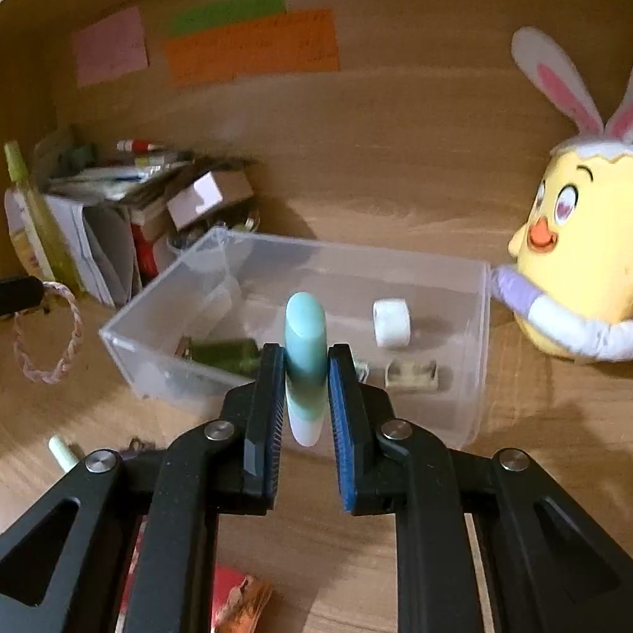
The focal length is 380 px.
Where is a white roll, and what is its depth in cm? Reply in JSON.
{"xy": [392, 322], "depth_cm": 29.2}
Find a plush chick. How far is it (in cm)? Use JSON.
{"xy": [594, 238], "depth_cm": 20.0}
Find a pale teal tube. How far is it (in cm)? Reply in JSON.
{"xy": [306, 342], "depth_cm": 11.0}
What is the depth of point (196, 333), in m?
0.346
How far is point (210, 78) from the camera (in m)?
0.393
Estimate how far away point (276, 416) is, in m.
0.083
